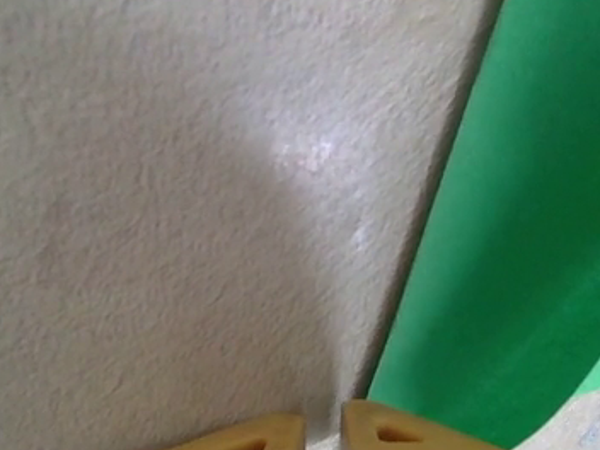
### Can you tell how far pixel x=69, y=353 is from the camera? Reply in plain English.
It's 2.7 in away.

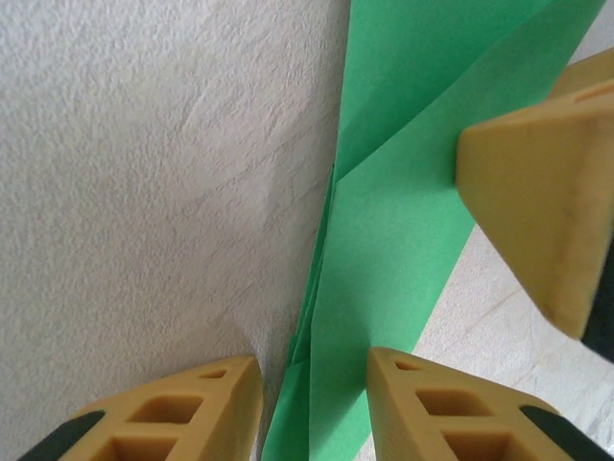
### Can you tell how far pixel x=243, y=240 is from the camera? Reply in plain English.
It's 3.2 in away.

